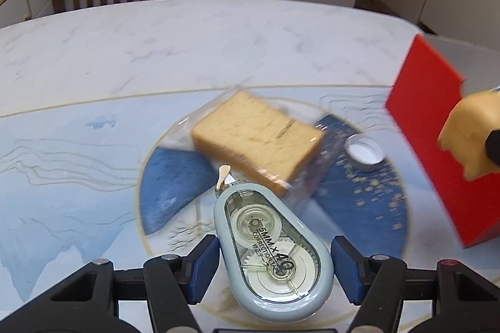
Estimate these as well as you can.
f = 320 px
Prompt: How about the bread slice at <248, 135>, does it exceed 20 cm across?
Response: No.

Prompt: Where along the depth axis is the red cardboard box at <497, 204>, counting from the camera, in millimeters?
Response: Roughly 219 mm.

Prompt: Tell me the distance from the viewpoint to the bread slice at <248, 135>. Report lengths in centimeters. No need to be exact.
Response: Roughly 28 cm.

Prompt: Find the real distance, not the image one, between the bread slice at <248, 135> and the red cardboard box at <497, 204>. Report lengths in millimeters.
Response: Roughly 231 mm.

